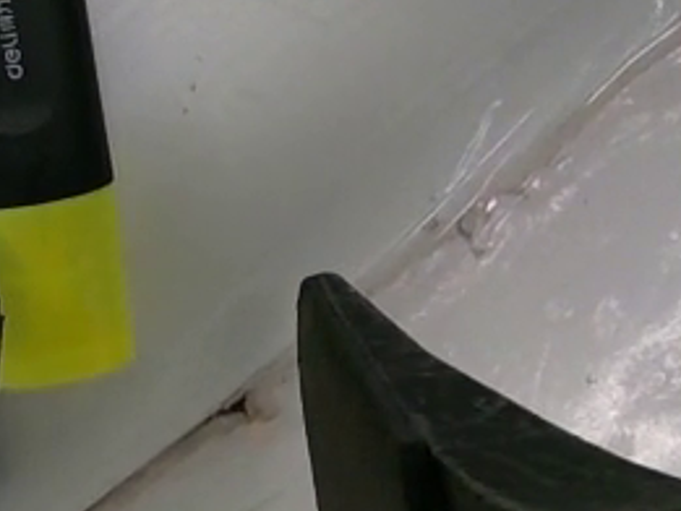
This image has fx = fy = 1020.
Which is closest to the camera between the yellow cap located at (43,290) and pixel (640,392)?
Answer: Looks like the yellow cap located at (43,290).
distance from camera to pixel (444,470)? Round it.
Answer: The depth is 8 centimeters.
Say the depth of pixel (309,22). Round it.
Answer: Approximately 17 centimeters.
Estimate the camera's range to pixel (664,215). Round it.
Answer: That's 21 centimeters.
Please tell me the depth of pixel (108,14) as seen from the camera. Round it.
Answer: Approximately 16 centimeters.
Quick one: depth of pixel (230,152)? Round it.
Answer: About 18 centimeters.
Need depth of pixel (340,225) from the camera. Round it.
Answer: Looks like 19 centimeters.
